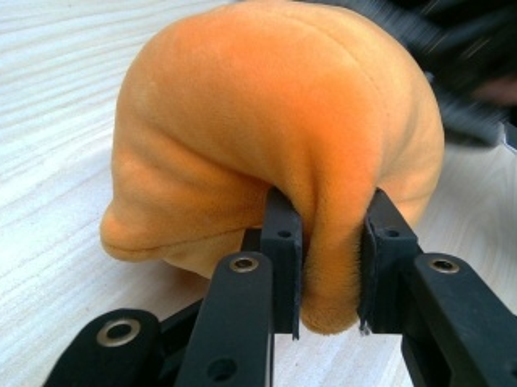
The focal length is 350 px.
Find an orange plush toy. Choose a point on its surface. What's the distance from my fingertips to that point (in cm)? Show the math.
Where the fingertips would meet: at (324, 216), depth ≈ 11.4 cm
Orange plush toy: at (275, 97), depth ≈ 7.7 cm
Ahead = object depth - fingertip depth = 7.7 - 11.4 = -3.7 cm
Right of the fingertips ≈ -1.4 cm
Down from the fingertips ≈ -2.9 cm
Total distance = √(ahead² + right² + down²) = √((-3.7)² + (-1.4)² + (-2.9)²) = 4.9 cm
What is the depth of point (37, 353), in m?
0.122
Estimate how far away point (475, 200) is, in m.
0.280
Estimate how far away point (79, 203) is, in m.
0.160
